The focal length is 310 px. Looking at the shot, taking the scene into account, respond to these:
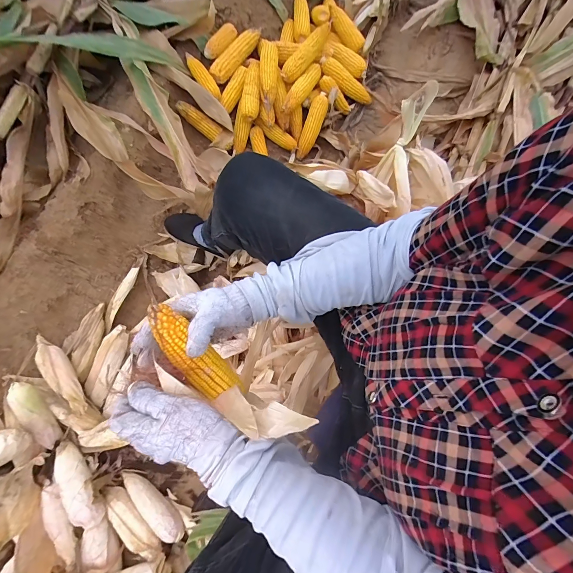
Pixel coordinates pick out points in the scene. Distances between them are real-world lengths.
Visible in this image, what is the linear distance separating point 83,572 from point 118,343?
50.8cm

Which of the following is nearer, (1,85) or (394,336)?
(394,336)

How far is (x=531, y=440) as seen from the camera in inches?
7.68

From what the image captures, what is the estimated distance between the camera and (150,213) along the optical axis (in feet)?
2.993

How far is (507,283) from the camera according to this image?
237 millimetres

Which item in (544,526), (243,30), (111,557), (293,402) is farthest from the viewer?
(243,30)

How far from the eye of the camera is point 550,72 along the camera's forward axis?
0.829 m

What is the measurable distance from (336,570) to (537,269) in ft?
1.001

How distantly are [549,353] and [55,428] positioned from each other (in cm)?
96.5

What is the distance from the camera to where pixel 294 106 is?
945mm

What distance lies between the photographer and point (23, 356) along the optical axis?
78.1 centimetres

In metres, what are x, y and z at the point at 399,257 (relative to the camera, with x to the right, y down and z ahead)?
(0.137, -0.035, 0.370)

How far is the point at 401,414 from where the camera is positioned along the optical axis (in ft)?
0.967

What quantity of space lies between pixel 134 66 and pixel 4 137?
0.390 metres

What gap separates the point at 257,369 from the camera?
0.751m

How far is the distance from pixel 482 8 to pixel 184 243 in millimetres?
1211

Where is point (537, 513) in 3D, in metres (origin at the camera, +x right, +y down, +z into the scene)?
(0.147, 0.133, 0.180)

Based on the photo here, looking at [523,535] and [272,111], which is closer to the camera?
[523,535]

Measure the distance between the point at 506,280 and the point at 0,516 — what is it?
1.000 meters

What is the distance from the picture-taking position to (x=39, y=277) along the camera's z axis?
787mm

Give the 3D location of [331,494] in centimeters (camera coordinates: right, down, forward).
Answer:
(4.8, 22.2, 32.7)

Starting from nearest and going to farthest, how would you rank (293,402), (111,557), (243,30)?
1. (293,402)
2. (111,557)
3. (243,30)

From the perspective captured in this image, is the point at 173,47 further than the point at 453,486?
Yes
